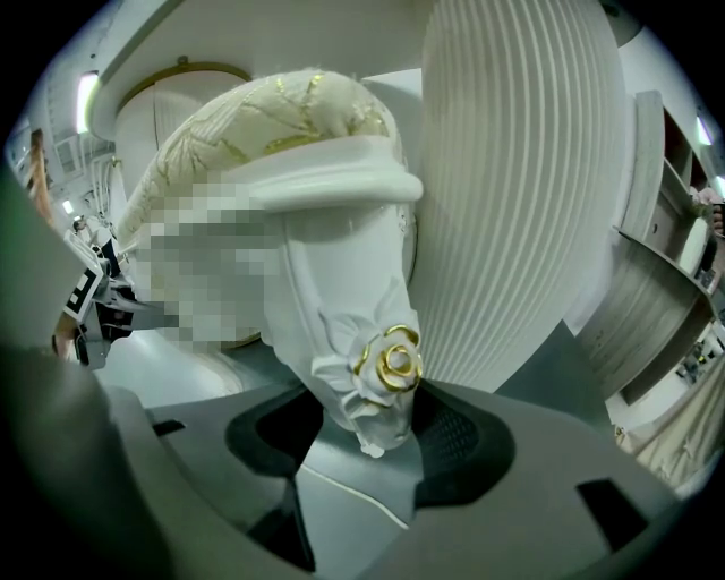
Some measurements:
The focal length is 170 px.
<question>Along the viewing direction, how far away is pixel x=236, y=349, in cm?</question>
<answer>42.9</answer>
